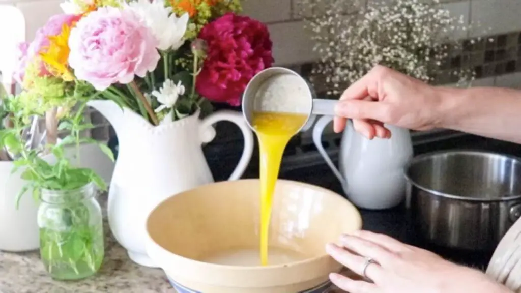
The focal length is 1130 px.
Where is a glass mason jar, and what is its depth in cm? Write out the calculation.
Pixel: (70, 233)
Opposite edges: (68, 190), (73, 279)
Apparent span = √((73 − 68)² + (279 − 190)²) = 89 px
Physical span ≈ 11.8 cm
Depth = focal length × physical span / apparent span = 1130 × 11.8 / 89 = 149.8 cm
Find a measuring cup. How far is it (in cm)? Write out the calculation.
Pixel: (283, 95)
Opposite edges: (244, 90), (336, 103)
Apparent span = √((336 − 244)² + (103 − 90)²) = 93 px
Physical span ≈ 12.5 cm
Depth = focal length × physical span / apparent span = 1130 × 12.5 / 93 = 151.9 cm
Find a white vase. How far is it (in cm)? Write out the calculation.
Pixel: (158, 168)
Opposite edges: (109, 224), (218, 111)
Apparent span = √((218 − 109)² + (224 − 111)²) = 157 px
Physical span ≈ 21.4 cm
Depth = focal length × physical span / apparent span = 1130 × 21.4 / 157 = 154.0 cm
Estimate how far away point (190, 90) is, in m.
1.531
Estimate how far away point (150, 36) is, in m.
1.422
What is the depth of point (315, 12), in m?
1.847
